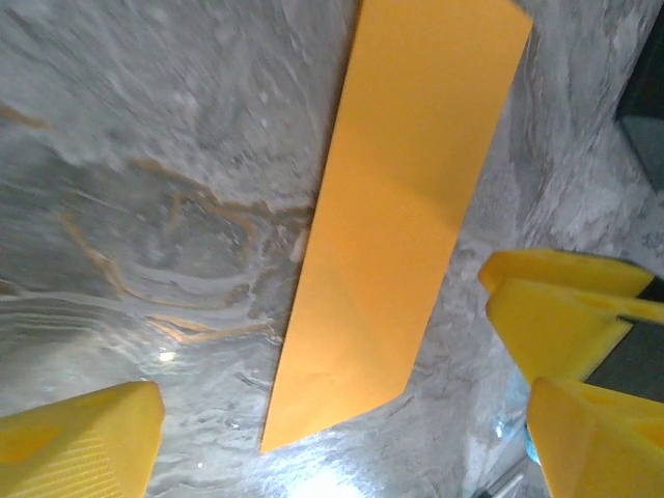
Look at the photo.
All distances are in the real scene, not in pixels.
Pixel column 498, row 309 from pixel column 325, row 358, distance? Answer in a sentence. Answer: The vector from pixel column 498, row 309 to pixel column 325, row 358 has a length of 75 mm.
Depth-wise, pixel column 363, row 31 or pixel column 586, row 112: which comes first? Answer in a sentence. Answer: Between pixel column 363, row 31 and pixel column 586, row 112, the one that comes first in depth is pixel column 363, row 31.
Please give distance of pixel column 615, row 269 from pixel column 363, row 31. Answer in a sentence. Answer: The straight-line distance between pixel column 615, row 269 and pixel column 363, row 31 is 134 mm.
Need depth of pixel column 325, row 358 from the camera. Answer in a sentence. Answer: The camera sees pixel column 325, row 358 at a depth of 175 mm.
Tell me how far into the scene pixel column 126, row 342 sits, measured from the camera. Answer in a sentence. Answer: The distance between the lens and pixel column 126, row 342 is 110 mm.
